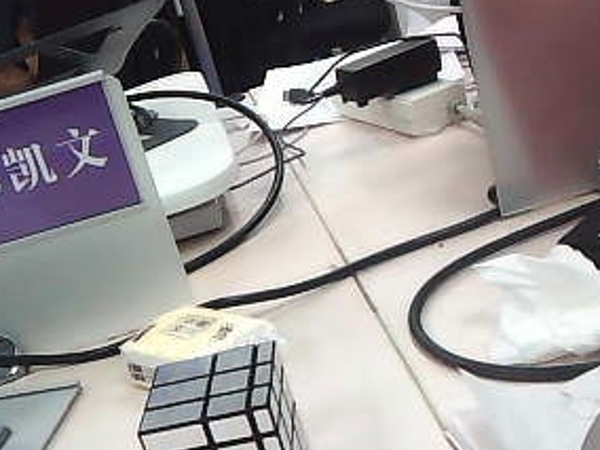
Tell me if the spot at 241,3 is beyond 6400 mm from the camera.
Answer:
nope
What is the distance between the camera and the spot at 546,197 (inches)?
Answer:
The camera is 25.2 in from the spot at 546,197.
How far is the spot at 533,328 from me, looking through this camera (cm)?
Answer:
Roughly 47.5 cm.
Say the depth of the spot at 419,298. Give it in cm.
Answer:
I'd estimate 55.1 cm.
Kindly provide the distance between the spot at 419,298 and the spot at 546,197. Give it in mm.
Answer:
Roughly 139 mm in a straight line.
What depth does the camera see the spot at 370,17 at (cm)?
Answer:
Estimated at 354.2 cm.
